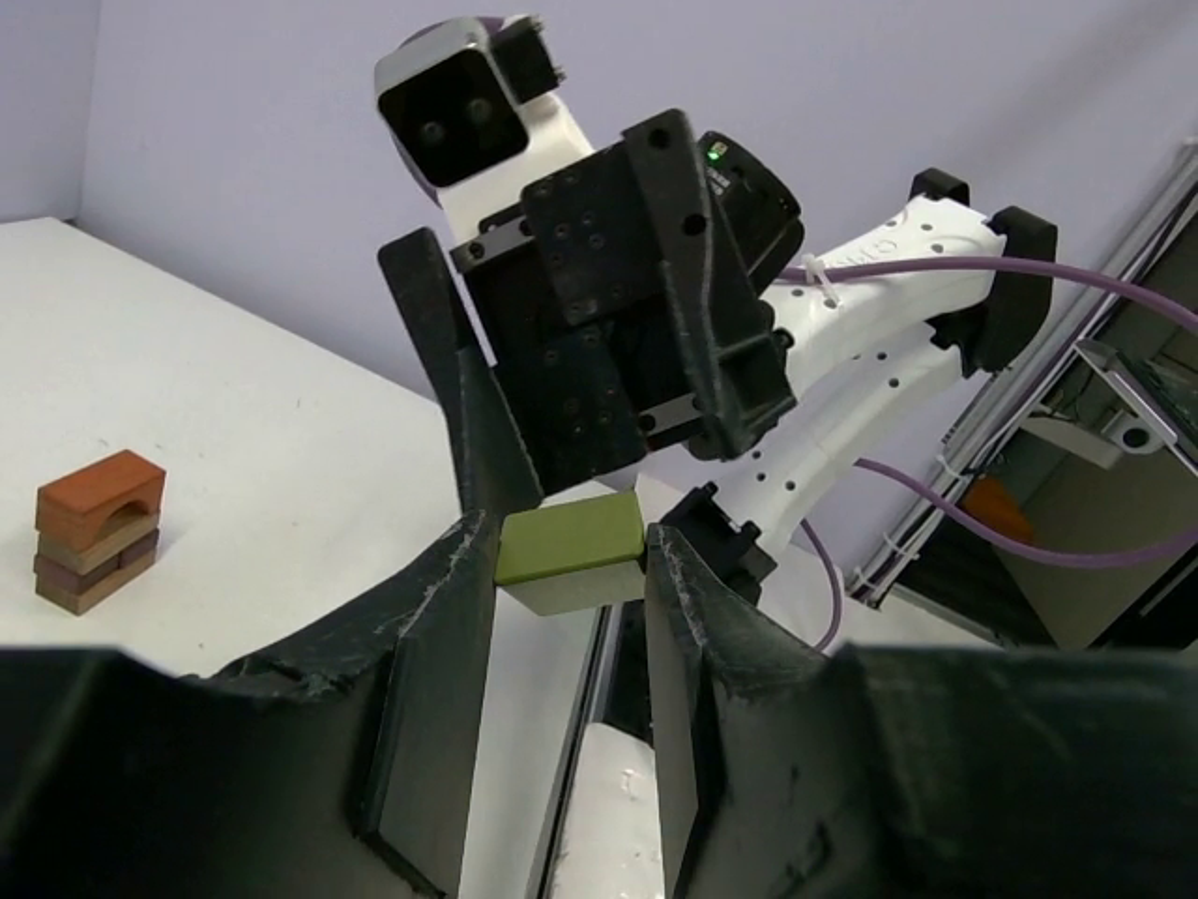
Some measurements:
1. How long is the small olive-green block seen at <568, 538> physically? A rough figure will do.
1 in
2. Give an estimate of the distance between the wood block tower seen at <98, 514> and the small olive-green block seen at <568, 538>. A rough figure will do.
15 in
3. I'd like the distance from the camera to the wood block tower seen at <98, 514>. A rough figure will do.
16 in
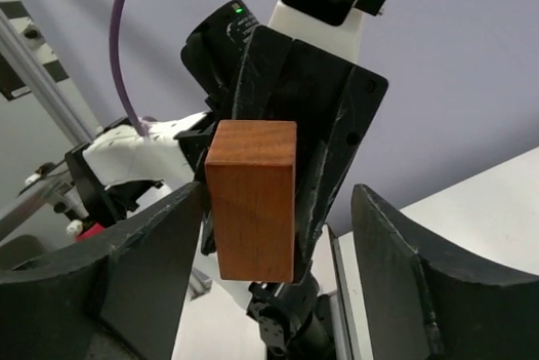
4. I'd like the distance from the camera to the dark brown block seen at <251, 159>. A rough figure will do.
5 in
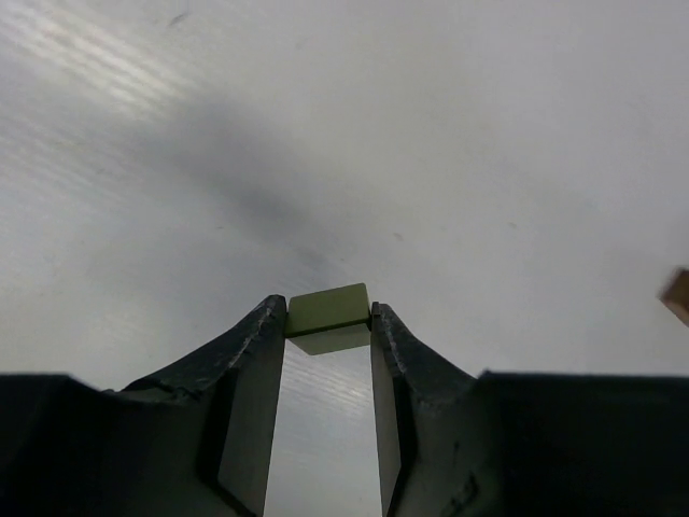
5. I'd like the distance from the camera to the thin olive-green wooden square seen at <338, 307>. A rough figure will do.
6 in
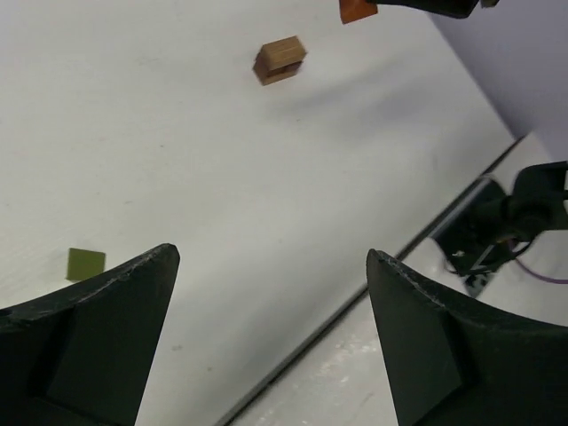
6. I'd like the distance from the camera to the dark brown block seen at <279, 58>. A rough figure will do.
18 in
